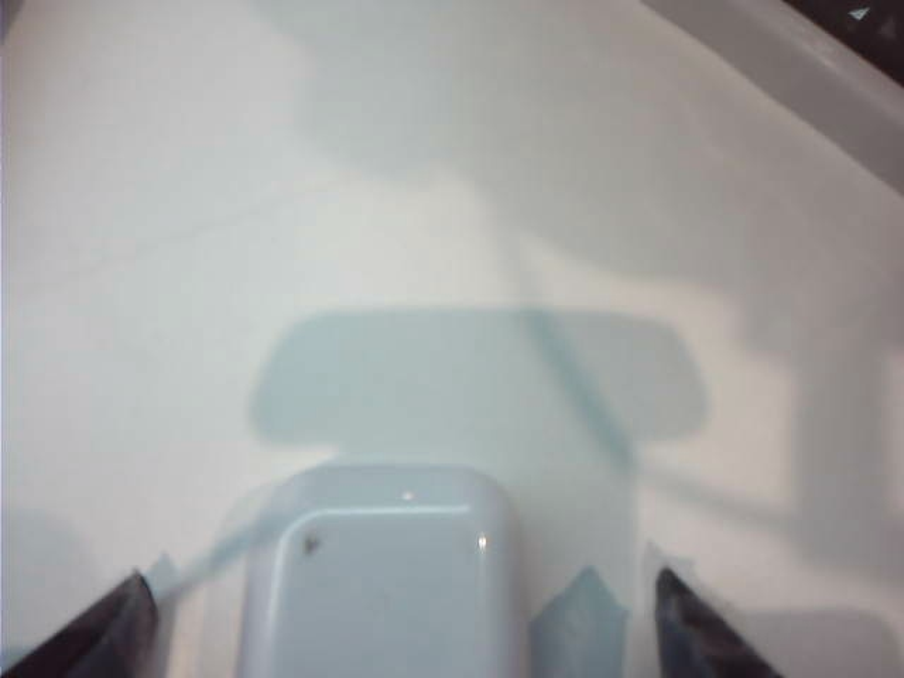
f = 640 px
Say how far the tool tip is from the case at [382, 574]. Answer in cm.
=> 0.4
